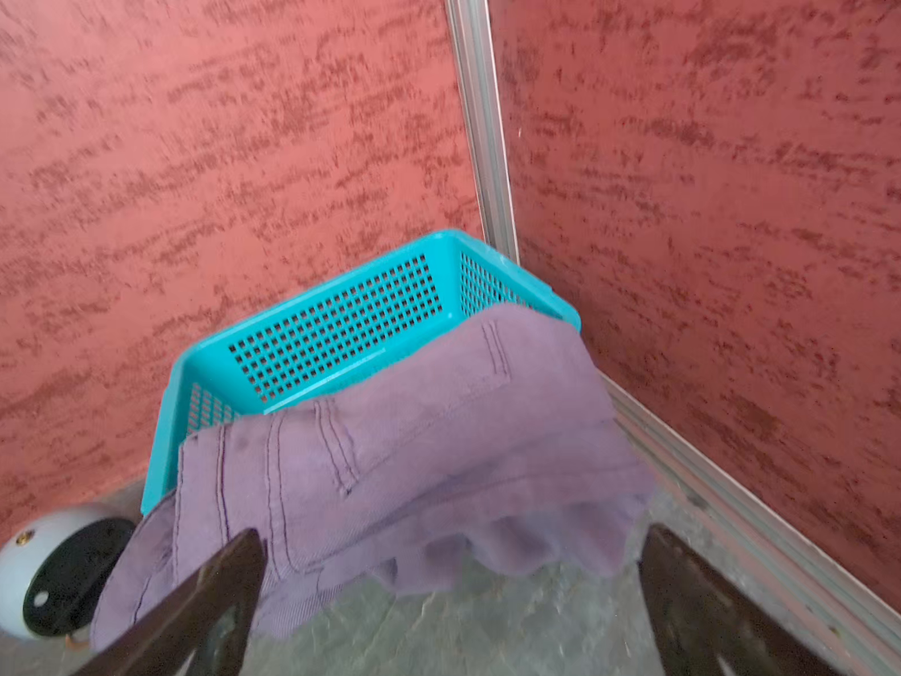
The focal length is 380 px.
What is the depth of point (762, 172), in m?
0.221
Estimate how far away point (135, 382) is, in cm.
42.6
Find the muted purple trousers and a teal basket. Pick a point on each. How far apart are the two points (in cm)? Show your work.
Muted purple trousers: pixel (408, 461), depth: about 19.5 cm
Teal basket: pixel (332, 332), depth: about 47.5 cm
Difference across the image: about 13.8 cm
Depth difference = 47.5 - 19.5 = 28.0 cm
Distance = sqrt(difference across the image^2 + depth difference^2) = sqrt(13.8^2 + 28.0^2) = 31.2 cm
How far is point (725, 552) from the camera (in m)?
0.264
